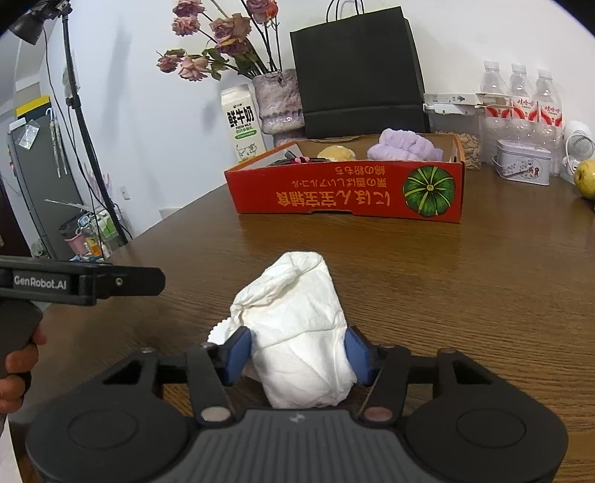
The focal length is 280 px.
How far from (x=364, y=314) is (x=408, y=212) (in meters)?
0.160

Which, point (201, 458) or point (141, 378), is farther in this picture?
point (141, 378)

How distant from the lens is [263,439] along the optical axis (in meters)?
0.048

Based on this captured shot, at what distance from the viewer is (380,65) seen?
1.275 feet

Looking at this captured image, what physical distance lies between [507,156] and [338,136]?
0.337m

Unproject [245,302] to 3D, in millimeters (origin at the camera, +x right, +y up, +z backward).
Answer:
(-30, -20, -155)

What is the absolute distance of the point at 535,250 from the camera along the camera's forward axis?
7.95 inches

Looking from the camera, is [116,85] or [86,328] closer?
[86,328]

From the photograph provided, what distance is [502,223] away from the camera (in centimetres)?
25.4

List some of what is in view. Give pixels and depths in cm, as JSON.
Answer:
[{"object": "red box", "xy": [346, 193], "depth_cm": 31.9}]

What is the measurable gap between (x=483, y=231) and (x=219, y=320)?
0.919 feet

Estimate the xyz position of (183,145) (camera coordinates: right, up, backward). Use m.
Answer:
(-0.446, 0.476, -0.931)

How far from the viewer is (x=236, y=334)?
4.70 inches

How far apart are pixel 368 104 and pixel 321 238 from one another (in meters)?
0.336

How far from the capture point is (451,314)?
172mm

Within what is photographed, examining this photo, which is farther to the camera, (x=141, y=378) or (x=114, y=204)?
(x=114, y=204)

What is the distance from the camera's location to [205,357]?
8.4 centimetres

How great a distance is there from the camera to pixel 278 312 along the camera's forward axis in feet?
0.482
